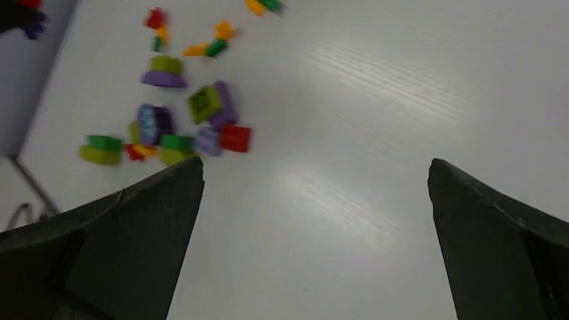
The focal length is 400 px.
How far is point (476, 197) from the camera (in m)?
0.103
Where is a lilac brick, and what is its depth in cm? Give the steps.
Pixel: (205, 144)
Opposite edges: (206, 153), (210, 130)
Span in the image = √((210 − 206)² + (153 − 130)²) = 23 px
True span ≈ 3.1 cm
Depth = focal length × true span / span in the image = 400 × 3.1 / 23 = 53.9 cm
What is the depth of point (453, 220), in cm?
12.0
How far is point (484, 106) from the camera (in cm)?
37.2
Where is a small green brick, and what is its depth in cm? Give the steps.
Pixel: (103, 142)
Opposite edges: (89, 143), (121, 143)
Span in the image = 121 − 89 = 32 px
True span ≈ 4.8 cm
Depth = focal length × true span / span in the image = 400 × 4.8 / 32 = 60.0 cm
